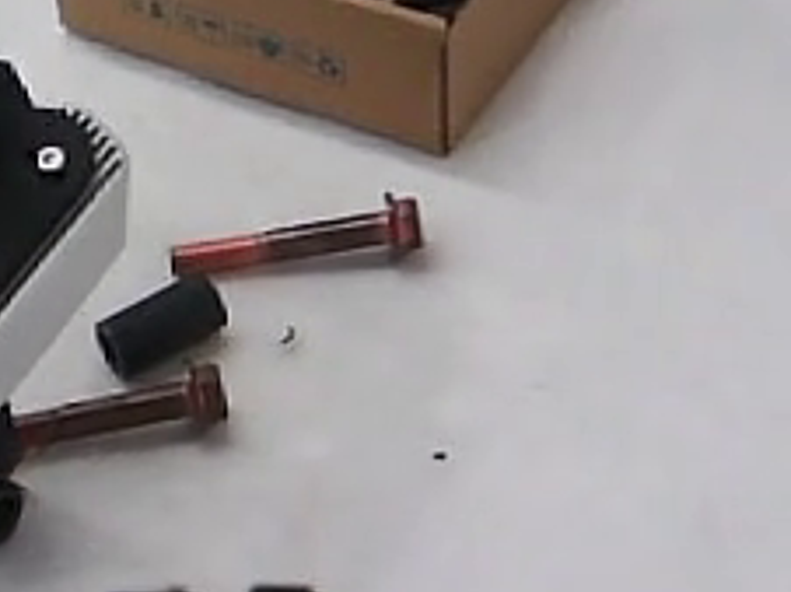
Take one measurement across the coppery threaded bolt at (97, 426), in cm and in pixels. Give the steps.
Physical size ≈ 5.6 cm
Opposite edges: (25, 447), (223, 390)
Size in pixels = √((223 - 25)² + (447 - 390)²) = 206 px
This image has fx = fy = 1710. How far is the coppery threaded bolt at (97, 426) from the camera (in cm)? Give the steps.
Distance = focal length × physical size / size in pixels = 1710 × 5.6 / 206 = 46.5 cm
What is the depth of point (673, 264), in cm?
49.1
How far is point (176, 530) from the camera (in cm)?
44.0
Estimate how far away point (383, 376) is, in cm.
47.1
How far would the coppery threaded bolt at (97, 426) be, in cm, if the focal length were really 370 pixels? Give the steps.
Distance = focal length × physical size / size in pixels = 370 × 5.6 / 206 = 10.1 cm
